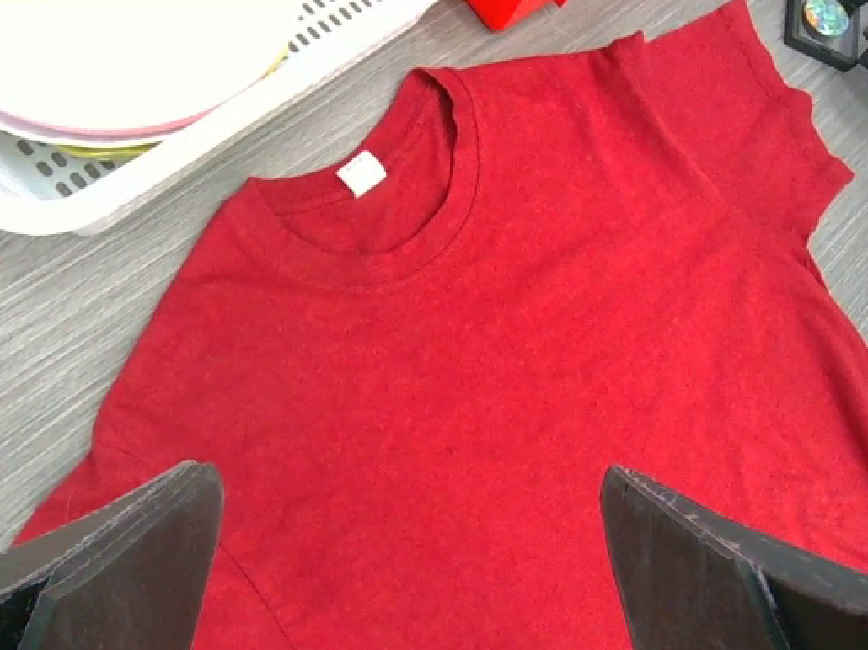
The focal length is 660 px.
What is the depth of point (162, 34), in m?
0.336
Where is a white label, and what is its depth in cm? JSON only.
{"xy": [364, 170], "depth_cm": 42.1}
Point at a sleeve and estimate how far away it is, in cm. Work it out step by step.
Location: (732, 115)
Edge pixels: (680, 29), (815, 226)
Size in the image = sqrt((815 - 680)^2 + (226 - 29)^2) = 239 px
True size ≈ 19.3 cm
Distance from the camera = focal length * true size / size in the image = 660 * 19.3 / 239 = 53.3 cm
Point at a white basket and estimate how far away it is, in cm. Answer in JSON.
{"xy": [36, 182], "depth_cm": 36.3}
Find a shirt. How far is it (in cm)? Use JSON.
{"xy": [575, 288], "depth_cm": 45.3}
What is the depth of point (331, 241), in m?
0.410
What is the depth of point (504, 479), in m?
0.412
